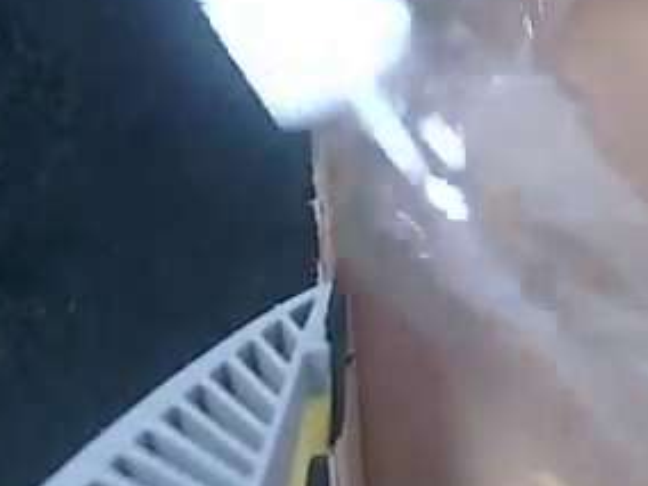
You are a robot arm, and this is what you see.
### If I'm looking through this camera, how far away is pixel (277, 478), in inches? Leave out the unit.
4.1

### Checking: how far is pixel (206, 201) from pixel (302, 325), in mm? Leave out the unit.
84

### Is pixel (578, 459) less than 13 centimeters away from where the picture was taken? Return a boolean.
False

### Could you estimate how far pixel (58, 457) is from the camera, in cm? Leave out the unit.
19.7

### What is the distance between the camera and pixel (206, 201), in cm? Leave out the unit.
20.5

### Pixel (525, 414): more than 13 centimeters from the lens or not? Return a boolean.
True

